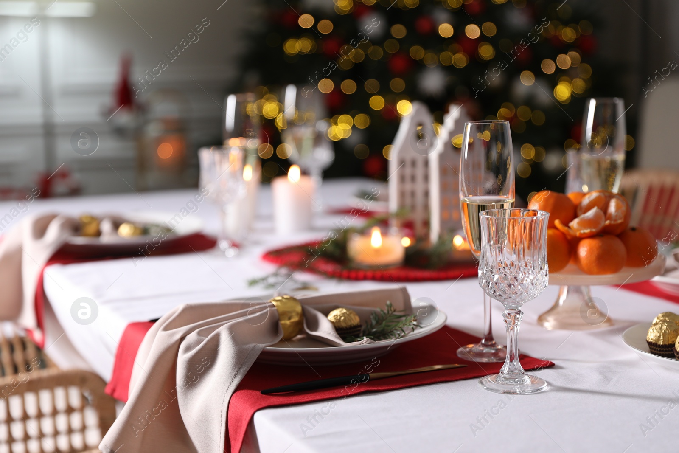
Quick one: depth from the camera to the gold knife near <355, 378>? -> About 37.0 inches
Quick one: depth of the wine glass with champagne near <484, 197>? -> About 40.6 inches
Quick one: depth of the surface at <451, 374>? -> About 37.6 inches
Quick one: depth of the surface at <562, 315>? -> About 44.5 inches
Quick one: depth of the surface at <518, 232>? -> About 35.9 inches
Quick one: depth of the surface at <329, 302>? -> About 42.0 inches
